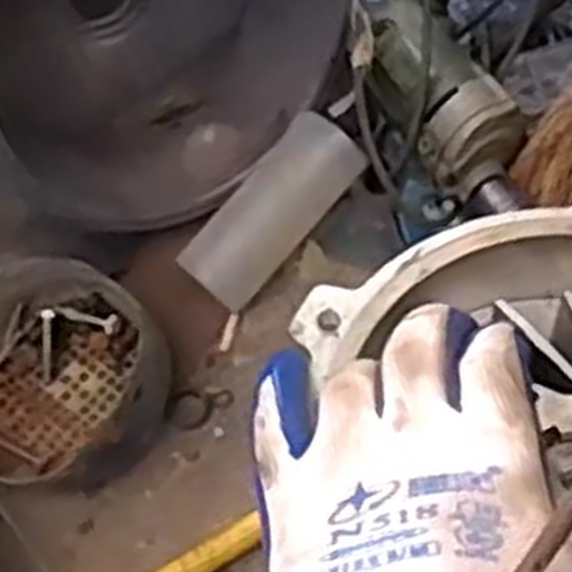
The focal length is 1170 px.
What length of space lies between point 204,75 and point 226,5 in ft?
0.206

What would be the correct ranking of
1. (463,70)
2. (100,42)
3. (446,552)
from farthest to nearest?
(100,42)
(463,70)
(446,552)

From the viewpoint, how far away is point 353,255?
0.973 m

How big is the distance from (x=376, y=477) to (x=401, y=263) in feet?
0.345

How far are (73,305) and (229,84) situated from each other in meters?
0.256

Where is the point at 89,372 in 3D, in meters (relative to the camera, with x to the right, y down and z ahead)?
(-0.152, 0.067, 0.915)

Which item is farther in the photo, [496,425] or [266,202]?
[266,202]

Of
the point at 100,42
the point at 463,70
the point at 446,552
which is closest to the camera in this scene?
the point at 446,552

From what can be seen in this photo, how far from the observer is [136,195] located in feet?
3.204

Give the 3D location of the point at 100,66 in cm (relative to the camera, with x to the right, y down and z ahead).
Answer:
(-15.5, -18.4, 100.0)

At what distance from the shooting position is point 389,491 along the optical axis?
36.2cm

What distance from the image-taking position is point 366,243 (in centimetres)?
96.5

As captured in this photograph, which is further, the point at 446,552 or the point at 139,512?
the point at 139,512

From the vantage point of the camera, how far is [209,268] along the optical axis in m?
0.899

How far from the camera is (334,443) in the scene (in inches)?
14.78

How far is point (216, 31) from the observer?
1.036 m

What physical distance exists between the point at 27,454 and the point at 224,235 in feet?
0.736

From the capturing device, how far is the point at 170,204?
97.2 cm

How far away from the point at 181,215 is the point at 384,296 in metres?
0.549

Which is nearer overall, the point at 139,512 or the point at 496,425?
the point at 496,425

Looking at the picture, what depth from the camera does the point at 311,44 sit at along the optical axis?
1047 millimetres

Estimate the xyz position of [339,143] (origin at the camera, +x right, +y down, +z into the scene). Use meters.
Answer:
(0.042, -0.109, 0.906)

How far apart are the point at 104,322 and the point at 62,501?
0.463 ft
